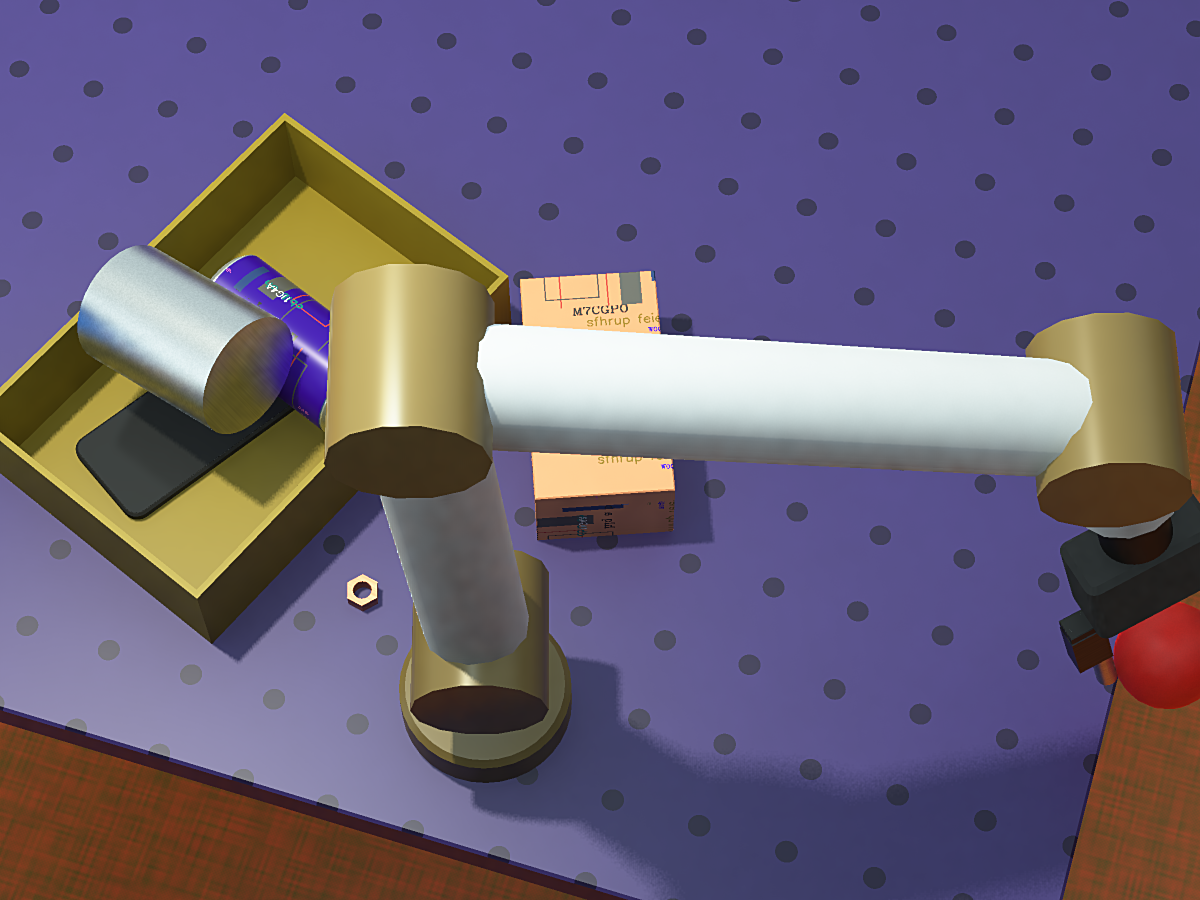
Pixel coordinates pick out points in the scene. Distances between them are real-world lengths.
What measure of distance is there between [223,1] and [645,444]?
2.495 feet

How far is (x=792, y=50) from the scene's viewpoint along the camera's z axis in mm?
2054

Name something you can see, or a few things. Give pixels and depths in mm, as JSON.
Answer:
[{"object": "mug", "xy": [185, 338], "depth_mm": 1794}]

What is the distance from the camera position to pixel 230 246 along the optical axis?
1.980 m

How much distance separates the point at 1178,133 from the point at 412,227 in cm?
54.9

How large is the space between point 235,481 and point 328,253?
0.183 m

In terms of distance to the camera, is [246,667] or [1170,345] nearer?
[1170,345]

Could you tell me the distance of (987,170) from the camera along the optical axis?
2009 millimetres

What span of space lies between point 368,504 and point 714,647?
0.250m

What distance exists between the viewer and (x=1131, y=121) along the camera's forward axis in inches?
79.79

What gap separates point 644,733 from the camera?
1.825m

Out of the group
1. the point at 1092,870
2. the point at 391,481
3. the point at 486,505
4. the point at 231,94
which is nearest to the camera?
the point at 391,481

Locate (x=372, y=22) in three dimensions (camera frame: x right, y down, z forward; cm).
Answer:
(-16.4, -30.9, 206.5)

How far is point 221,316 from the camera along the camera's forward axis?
1.798m

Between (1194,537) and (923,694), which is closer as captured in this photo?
(1194,537)

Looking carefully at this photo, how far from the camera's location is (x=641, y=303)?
188.9 cm

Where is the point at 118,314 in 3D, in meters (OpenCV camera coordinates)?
(-0.306, -0.086, 1.819)

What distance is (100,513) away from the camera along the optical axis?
181.1cm
